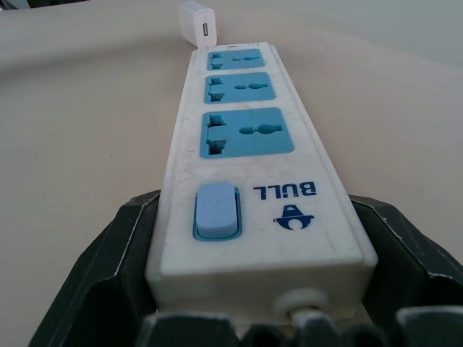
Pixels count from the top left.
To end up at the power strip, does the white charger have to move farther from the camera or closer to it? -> Closer
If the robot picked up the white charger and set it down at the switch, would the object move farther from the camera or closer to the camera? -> Closer
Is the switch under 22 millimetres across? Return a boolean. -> True
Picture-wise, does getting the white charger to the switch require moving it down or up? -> Down
